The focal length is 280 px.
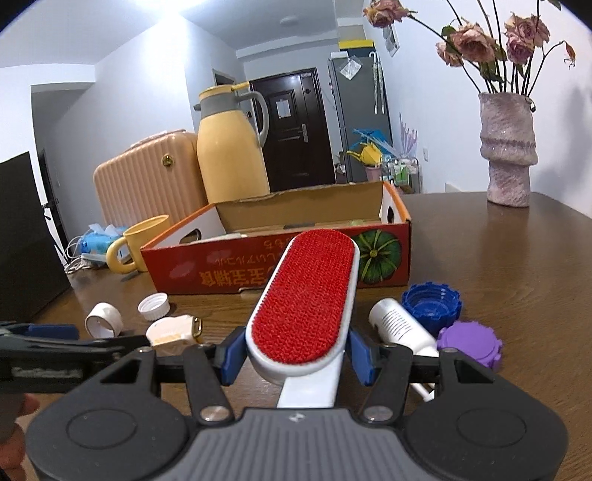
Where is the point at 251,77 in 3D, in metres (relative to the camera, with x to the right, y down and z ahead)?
(-0.760, -2.833, 4.159)

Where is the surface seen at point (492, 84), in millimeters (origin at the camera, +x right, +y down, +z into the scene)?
(375, -314, 373)

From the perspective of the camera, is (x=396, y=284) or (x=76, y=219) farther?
(x=76, y=219)

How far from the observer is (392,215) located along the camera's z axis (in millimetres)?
370

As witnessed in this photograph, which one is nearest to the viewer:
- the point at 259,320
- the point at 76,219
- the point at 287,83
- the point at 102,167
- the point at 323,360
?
the point at 323,360

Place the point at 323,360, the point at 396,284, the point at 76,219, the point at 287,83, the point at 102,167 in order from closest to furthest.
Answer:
the point at 323,360 < the point at 396,284 < the point at 102,167 < the point at 76,219 < the point at 287,83

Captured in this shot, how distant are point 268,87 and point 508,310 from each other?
4907 millimetres

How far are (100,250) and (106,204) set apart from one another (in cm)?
15.6

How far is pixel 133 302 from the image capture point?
0.342 metres

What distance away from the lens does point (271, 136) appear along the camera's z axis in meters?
4.535

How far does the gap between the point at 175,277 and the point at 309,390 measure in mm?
279

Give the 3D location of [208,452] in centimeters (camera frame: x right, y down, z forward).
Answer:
(-1.7, 3.9, 3.9)

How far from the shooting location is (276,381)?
0.359 feet

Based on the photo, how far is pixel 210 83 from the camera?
2.952 m

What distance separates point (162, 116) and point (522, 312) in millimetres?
3175

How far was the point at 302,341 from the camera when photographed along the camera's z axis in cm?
11.6

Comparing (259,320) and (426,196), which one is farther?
(426,196)

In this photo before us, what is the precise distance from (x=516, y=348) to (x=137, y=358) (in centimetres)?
24.2

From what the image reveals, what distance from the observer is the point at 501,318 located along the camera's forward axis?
0.189 m

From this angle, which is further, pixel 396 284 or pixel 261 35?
pixel 261 35

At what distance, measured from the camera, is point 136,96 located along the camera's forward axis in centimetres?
245.4

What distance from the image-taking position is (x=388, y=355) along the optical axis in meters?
0.090

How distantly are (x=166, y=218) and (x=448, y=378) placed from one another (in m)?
0.487
